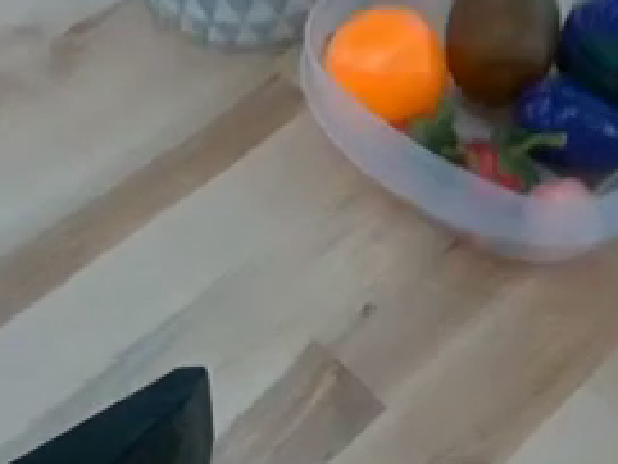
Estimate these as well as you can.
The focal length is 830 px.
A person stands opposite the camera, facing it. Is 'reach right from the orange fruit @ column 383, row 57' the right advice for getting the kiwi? No.
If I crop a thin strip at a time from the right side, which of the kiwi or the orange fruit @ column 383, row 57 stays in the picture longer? The orange fruit.
